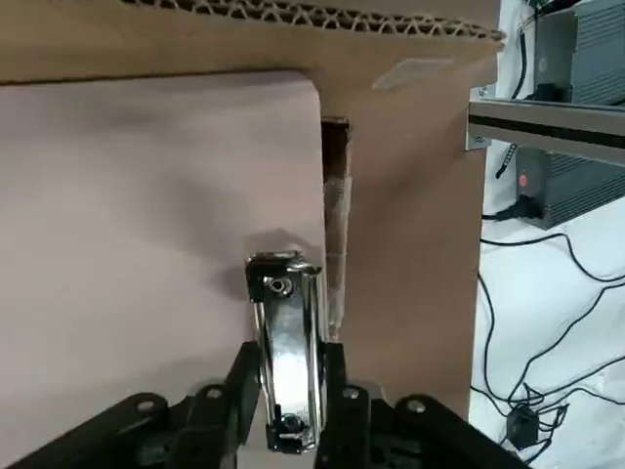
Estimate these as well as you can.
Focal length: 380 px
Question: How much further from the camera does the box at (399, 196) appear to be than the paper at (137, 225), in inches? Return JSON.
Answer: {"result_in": 13.6}

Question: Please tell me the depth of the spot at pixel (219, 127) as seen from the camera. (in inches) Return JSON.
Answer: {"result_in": 5.1}

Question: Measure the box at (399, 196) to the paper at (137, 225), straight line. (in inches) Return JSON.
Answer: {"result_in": 15.3}

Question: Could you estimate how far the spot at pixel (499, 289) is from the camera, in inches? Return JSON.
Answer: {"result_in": 24.0}

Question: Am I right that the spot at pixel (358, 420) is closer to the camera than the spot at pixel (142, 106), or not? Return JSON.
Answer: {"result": true}

